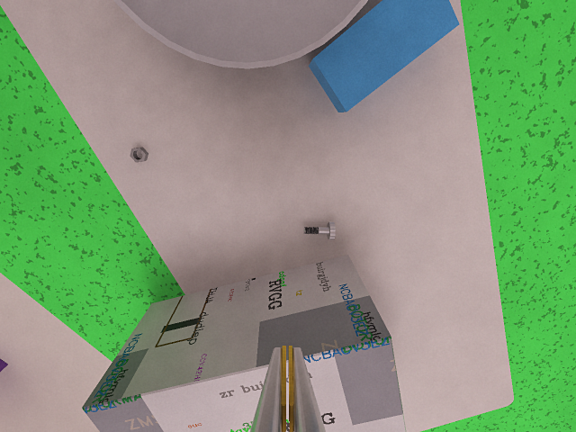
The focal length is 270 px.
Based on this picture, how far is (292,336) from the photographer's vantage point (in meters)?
0.159

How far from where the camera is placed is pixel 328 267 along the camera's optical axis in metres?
0.216

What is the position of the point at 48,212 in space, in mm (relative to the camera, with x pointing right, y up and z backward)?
(-183, 2, -206)

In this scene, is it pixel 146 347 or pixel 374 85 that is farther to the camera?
pixel 146 347

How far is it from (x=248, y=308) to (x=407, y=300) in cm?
14.7

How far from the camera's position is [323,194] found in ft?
0.685

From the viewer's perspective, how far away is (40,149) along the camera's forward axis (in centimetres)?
19.0

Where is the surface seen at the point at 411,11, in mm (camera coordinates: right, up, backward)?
(69, 114, -150)

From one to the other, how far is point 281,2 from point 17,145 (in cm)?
20.3

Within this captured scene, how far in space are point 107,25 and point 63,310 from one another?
0.228 metres

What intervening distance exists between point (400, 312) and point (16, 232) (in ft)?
1.076

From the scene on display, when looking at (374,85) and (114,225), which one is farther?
(114,225)

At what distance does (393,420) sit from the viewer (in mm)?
164

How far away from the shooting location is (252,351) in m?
0.157

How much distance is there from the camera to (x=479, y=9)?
0.564ft

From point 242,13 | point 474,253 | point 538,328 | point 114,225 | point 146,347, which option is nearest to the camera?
point 242,13

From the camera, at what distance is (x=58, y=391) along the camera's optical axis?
136.9 centimetres
